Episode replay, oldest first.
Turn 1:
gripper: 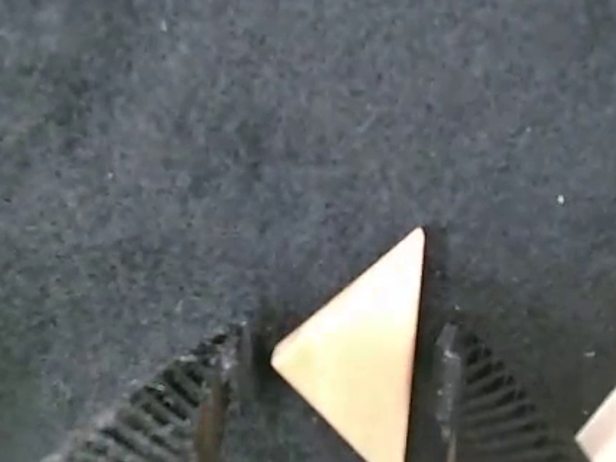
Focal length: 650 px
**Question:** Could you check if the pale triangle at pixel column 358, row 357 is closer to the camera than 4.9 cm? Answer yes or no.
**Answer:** no

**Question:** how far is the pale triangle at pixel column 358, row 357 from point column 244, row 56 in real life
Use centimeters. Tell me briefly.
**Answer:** It's about 5.7 cm.

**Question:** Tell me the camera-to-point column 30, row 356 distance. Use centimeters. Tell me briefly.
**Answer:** 12.5 cm.

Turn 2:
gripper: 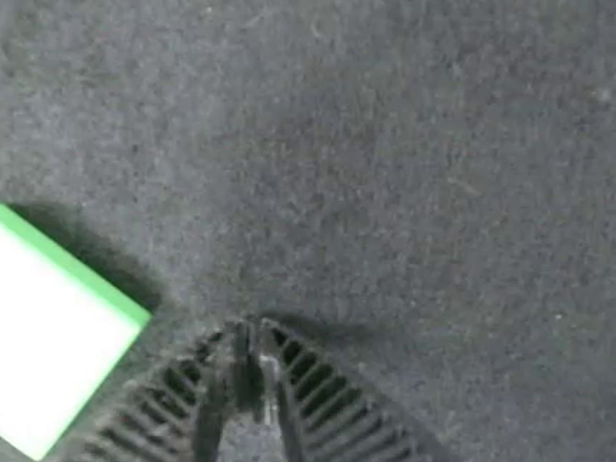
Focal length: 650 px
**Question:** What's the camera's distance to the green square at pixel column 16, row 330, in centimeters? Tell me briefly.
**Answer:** The green square at pixel column 16, row 330 sits about 11.6 cm away.

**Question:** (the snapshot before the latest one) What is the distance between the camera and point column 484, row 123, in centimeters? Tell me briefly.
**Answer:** It's roughly 11.5 cm from the lens.

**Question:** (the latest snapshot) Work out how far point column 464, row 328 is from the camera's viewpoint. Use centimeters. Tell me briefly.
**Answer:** The camera is 12.1 cm from point column 464, row 328.

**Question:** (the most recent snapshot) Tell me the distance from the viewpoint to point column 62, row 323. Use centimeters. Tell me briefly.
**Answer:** Looks like 11.5 cm.

